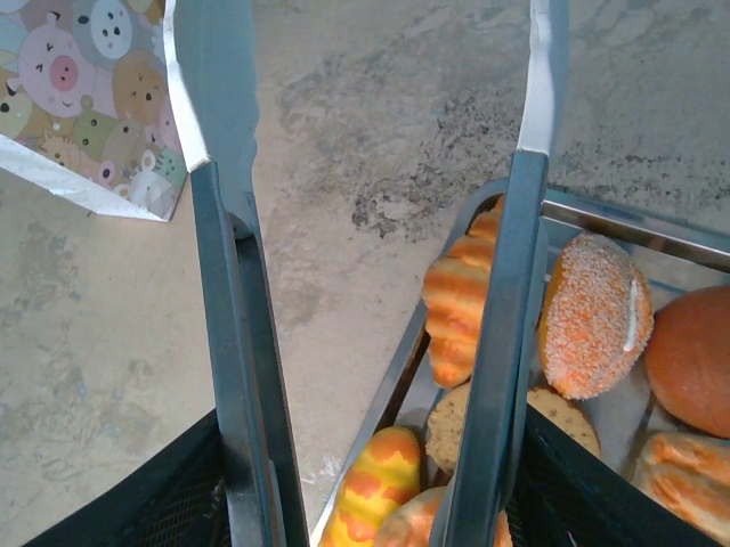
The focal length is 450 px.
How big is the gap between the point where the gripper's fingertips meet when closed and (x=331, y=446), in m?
0.284

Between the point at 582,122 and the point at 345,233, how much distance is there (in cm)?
22.0

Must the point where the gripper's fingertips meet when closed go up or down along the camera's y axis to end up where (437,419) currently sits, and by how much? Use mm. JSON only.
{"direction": "down", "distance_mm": 72}

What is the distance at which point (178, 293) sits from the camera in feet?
1.461

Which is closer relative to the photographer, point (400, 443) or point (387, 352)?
point (400, 443)

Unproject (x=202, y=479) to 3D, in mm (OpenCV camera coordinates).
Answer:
(-27, 34, 73)

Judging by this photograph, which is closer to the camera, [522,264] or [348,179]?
[522,264]

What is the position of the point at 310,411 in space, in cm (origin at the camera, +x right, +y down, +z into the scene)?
(-4.5, 11.7, 37.0)

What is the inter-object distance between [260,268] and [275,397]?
0.087 ft

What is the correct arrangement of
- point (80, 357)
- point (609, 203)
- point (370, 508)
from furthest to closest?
point (80, 357) → point (609, 203) → point (370, 508)

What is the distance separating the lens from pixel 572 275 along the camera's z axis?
289 mm

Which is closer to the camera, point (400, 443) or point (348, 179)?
point (400, 443)

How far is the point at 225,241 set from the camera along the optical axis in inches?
3.50

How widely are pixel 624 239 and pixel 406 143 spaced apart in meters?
0.199

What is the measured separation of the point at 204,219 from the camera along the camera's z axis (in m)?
0.092

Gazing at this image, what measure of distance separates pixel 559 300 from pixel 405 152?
0.649ft

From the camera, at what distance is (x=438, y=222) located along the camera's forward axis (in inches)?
15.01

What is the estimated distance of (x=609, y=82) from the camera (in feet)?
1.208

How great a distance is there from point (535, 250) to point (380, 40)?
0.438m

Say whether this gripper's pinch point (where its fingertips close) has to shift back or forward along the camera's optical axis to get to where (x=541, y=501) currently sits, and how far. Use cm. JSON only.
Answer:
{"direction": "back", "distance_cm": 2.2}

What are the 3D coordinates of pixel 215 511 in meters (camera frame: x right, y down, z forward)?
(-0.027, 0.043, 0.080)

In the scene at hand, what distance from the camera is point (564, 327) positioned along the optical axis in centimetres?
28.2

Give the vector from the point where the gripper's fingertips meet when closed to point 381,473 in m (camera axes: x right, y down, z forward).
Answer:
(0.010, 0.105, 0.206)

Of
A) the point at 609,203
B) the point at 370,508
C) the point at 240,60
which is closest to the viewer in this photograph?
the point at 240,60

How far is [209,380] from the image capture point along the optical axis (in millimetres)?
408

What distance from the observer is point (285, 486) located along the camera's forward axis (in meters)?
0.081

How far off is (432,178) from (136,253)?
12.70 inches
